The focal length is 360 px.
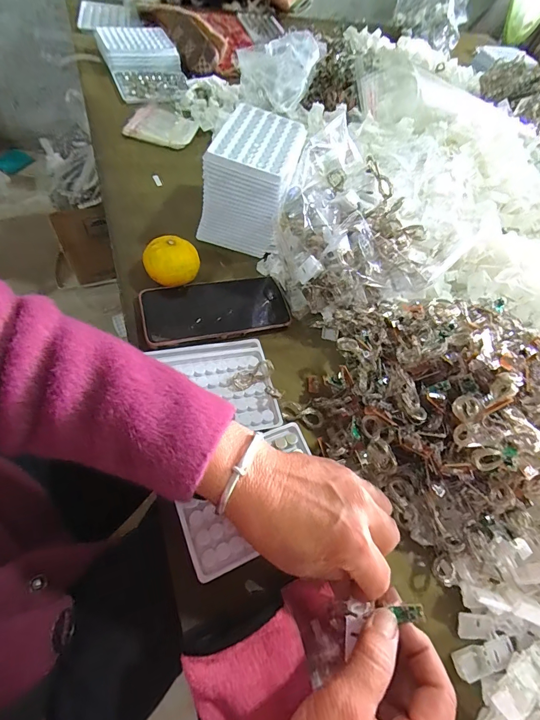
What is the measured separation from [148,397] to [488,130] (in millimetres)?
674

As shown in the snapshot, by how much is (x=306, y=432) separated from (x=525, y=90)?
0.820 metres

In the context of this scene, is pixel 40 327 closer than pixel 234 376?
Yes

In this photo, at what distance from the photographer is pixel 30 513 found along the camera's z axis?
0.421m

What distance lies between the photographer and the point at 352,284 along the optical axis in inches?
15.27

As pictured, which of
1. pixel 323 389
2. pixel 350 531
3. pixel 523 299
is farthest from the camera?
pixel 523 299

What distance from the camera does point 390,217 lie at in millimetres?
401

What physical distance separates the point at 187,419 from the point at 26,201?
1.602 meters

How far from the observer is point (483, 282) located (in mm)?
464

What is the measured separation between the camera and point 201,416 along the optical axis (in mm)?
235

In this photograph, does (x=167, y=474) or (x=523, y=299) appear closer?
(x=167, y=474)

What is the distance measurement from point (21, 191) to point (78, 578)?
61.95 inches

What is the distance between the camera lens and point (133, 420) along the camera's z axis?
224 mm

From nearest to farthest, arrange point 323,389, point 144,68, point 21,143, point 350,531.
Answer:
1. point 350,531
2. point 323,389
3. point 144,68
4. point 21,143

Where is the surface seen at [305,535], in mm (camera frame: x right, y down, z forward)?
(21, 106, 216)

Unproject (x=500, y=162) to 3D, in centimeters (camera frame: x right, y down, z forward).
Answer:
(35.8, -30.7, 55.6)

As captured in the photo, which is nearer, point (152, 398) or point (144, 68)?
point (152, 398)

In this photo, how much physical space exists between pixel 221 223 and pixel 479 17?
2073 millimetres

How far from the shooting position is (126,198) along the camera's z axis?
1.698 feet

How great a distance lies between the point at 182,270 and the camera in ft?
1.352

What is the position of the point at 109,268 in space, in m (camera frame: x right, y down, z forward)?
(-0.621, -0.354, 1.384)

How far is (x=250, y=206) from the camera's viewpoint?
1.405 ft

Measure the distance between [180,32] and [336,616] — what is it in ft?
3.157
